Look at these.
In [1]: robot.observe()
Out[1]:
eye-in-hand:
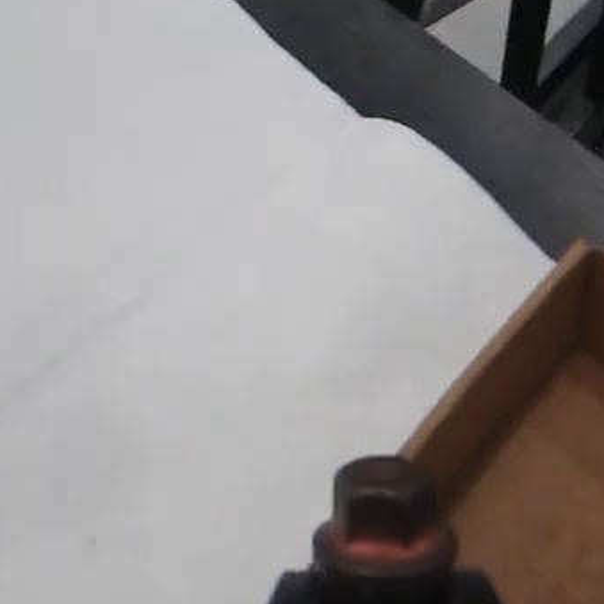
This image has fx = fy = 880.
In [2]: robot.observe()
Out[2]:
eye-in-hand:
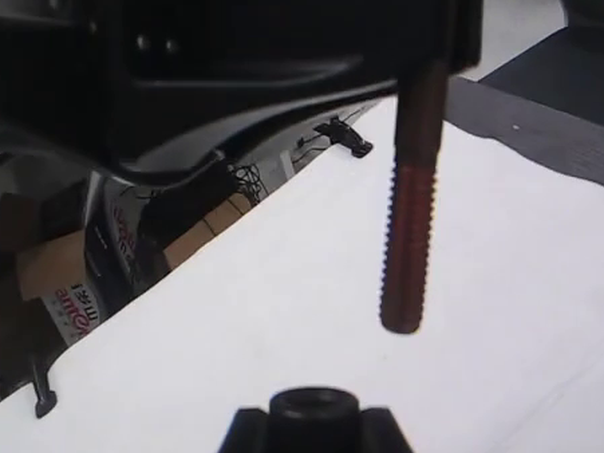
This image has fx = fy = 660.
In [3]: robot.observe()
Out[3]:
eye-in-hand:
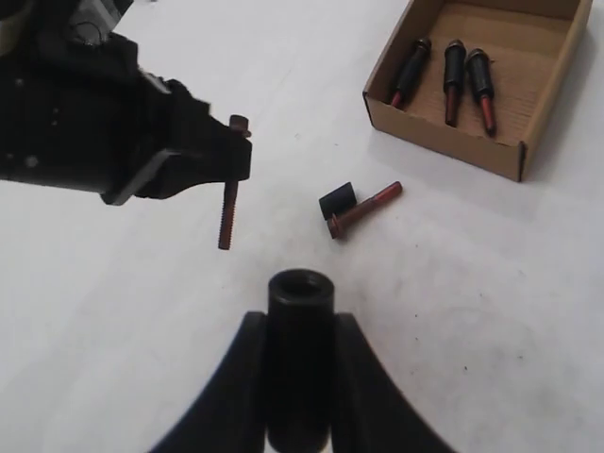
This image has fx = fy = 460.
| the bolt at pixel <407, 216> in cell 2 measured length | 0.042 m |
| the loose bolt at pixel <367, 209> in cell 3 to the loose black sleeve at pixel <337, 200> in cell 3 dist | 0.025 m |
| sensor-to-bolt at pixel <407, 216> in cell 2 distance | 0.103 m |
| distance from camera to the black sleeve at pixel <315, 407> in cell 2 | 0.102 m |
